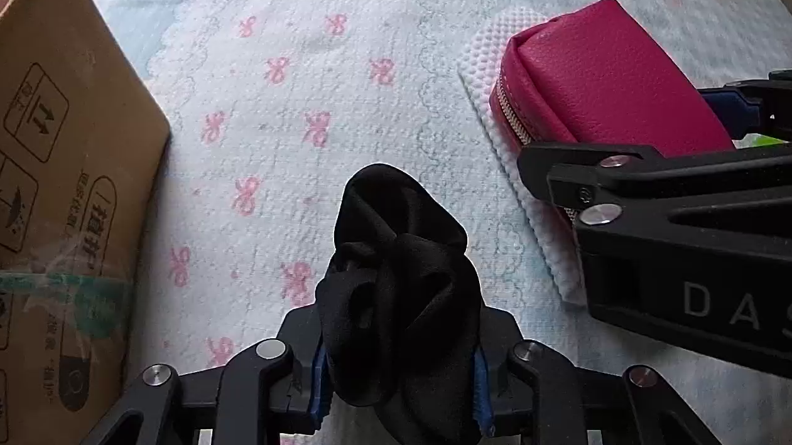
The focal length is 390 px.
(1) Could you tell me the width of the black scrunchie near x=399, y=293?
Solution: 3.9 centimetres.
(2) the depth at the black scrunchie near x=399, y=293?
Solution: 8.7 centimetres.
